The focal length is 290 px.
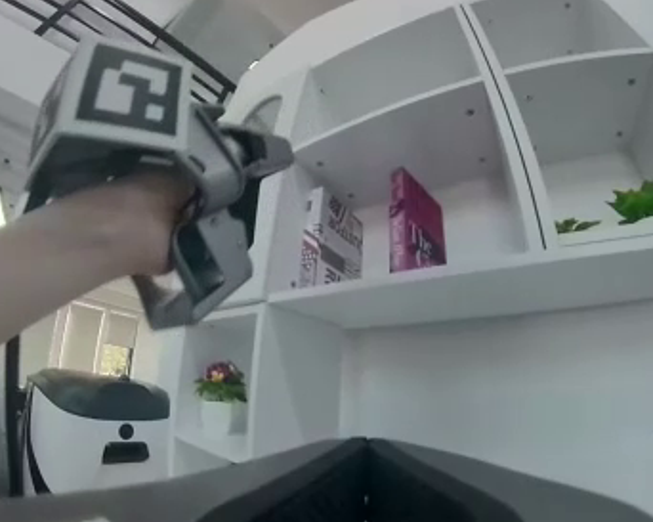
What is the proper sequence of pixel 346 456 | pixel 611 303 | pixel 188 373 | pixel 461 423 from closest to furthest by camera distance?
pixel 346 456, pixel 611 303, pixel 461 423, pixel 188 373

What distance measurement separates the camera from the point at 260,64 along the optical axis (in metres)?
2.272

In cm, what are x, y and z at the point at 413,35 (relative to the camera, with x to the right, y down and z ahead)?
(18.4, -54.0, 58.2)

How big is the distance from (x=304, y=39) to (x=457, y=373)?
2.278 meters

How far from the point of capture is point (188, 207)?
0.550ft

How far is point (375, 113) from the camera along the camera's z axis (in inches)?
19.31

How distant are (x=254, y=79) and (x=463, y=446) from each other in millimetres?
2587

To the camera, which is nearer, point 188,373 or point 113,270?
point 113,270

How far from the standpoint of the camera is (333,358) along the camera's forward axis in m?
0.572

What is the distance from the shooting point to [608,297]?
319 millimetres

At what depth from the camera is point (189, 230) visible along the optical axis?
0.168 m

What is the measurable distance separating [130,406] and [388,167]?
1061mm

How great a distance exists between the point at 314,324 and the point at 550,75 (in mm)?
595

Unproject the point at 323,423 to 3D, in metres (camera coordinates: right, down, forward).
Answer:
(-0.012, 0.311, 0.504)

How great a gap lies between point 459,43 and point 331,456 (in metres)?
0.824

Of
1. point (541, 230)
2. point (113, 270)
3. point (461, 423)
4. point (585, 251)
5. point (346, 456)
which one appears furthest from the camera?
point (461, 423)

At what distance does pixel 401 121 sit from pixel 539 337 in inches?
18.15

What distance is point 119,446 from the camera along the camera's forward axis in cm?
73.6

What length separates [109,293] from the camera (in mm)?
5093

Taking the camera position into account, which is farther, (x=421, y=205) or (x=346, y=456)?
(x=421, y=205)

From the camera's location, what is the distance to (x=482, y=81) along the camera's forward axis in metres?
0.381

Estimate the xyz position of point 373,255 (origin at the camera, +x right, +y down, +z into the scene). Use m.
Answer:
(0.110, -0.015, 0.677)

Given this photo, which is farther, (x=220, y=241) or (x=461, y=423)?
(x=461, y=423)
